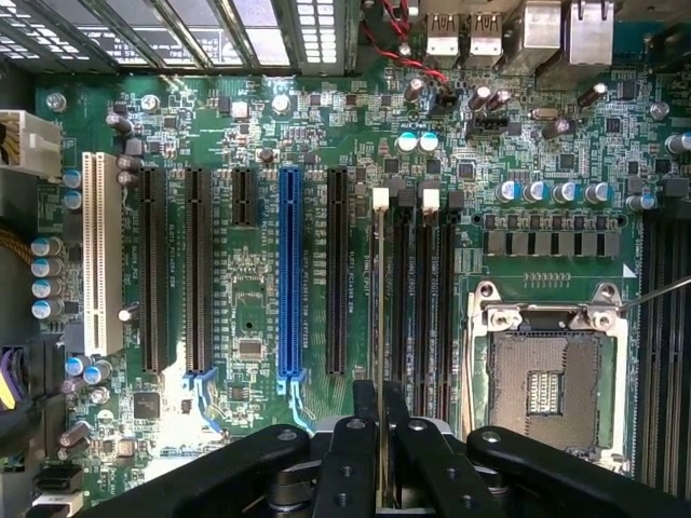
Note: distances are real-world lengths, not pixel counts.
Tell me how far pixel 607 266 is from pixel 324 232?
5.11 inches

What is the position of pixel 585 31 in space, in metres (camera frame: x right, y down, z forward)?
(0.092, -0.088, 0.159)

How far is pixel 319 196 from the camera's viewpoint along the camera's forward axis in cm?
19.1

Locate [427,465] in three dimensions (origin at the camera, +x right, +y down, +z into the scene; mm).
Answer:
(17, 42, 87)

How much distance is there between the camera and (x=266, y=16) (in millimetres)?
143

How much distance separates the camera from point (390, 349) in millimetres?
192

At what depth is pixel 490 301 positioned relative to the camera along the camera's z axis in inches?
7.55

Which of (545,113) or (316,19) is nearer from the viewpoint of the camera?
(316,19)

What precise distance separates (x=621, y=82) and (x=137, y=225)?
0.23 metres

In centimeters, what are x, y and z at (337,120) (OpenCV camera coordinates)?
(-0.3, -6.4, 18.9)

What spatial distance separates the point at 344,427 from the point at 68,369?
14.2 centimetres

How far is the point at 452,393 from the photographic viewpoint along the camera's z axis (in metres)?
0.19

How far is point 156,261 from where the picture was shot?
183mm

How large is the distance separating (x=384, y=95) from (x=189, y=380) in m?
0.15

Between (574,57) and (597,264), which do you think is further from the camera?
(597,264)

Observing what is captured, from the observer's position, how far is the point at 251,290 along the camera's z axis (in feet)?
0.63

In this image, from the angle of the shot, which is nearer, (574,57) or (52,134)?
(574,57)

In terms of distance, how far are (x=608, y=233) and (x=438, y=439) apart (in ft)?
0.45

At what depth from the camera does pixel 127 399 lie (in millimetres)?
194

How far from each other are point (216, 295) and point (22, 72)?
128 mm

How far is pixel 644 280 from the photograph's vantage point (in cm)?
19.2
